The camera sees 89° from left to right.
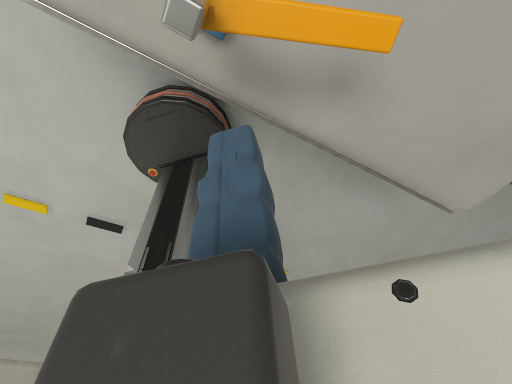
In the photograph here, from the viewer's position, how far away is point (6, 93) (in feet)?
4.13

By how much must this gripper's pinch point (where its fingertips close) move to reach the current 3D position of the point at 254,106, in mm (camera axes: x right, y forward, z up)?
(6, 391, 148)

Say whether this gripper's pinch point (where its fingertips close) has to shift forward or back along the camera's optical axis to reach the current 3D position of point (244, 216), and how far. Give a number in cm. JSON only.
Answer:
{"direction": "back", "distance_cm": 5.1}

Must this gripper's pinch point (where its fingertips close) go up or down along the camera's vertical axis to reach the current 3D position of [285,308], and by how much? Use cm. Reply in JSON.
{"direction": "down", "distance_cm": 4.4}

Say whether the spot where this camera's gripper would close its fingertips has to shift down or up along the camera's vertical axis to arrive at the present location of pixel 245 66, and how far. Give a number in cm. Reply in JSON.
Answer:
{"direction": "up", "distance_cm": 20.0}

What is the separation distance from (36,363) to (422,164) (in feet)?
16.73

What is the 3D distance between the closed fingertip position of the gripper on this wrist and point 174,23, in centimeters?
15.7

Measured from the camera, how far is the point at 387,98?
517mm

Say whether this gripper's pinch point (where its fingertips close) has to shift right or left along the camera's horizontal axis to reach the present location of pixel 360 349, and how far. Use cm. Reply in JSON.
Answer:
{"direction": "right", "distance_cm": 2.6}

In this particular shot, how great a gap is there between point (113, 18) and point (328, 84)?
1.239 ft

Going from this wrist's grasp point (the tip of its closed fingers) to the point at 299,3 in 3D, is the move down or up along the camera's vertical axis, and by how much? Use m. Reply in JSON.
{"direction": "up", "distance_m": 0.164}

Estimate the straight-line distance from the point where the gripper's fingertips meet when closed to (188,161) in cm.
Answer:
116.7

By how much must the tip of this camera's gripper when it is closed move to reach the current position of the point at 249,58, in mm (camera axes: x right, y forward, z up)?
(-2, 323, 210)

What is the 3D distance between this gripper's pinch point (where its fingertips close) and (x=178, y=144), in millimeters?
1155

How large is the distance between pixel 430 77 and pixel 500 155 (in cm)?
31.3

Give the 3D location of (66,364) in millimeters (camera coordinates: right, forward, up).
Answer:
(-24, 33, -22)

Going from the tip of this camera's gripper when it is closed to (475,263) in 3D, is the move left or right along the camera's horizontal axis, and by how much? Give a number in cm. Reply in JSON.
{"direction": "right", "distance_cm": 4.8}

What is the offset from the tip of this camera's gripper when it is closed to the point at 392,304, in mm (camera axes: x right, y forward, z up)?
(33, -89, -44)

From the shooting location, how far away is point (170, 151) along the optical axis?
48.75 inches

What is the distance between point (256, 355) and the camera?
2.8cm
